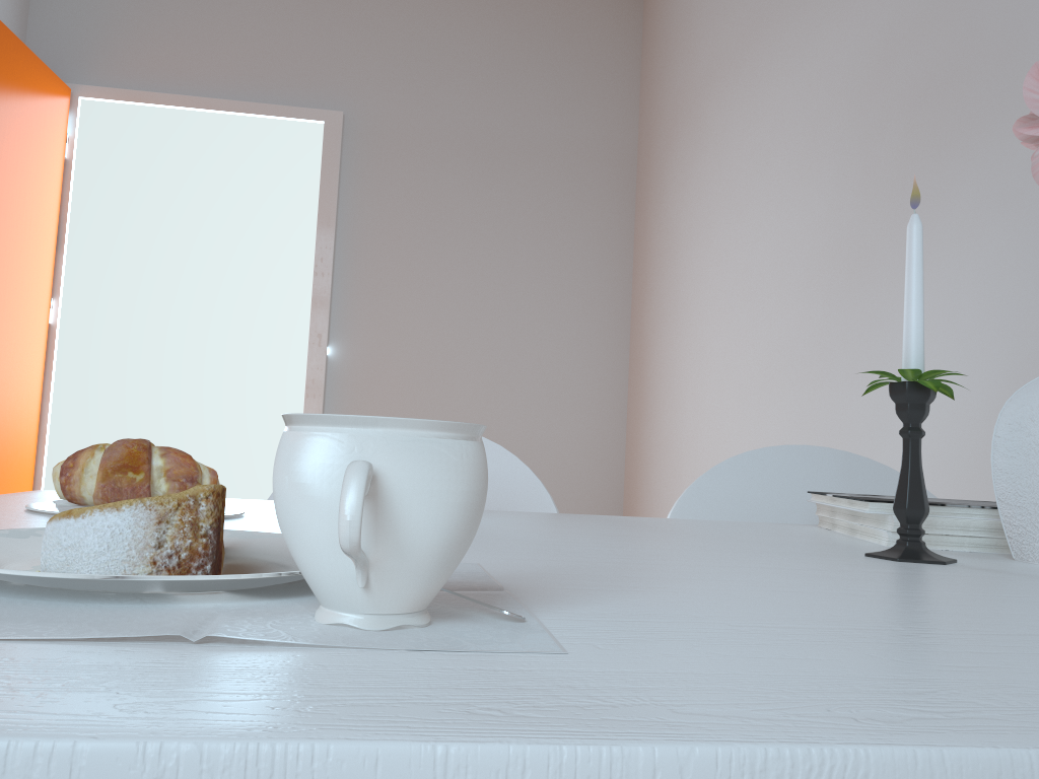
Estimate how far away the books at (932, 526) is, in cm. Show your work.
Endpoints: (817, 515), (1001, 524)
Real span ≈ 18.4 cm
Apparent span = sqrt((1001 - 817)^2 + (524 - 515)^2) = 184 px
Focal length ≈ 900 px
Depth = focal length * real span / apparent span = 900 * 18.4 / 184 = 90.0 cm
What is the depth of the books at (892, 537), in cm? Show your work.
Endpoints: (821, 527), (1007, 543)
Real span ≈ 18.8 cm
Apparent span = sqrt((1007 - 821)^2 + (543 - 527)^2) = 187 px
Depth = focal length * real span / apparent span = 900 * 18.8 / 187 = 90.5 cm
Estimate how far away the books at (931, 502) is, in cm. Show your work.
Endpoints: (812, 496), (997, 507)
Real span ≈ 18.7 cm
Apparent span = sqrt((997 - 812)^2 + (507 - 496)^2) = 185 px
Depth = focal length * real span / apparent span = 900 * 18.7 / 185 = 91.0 cm
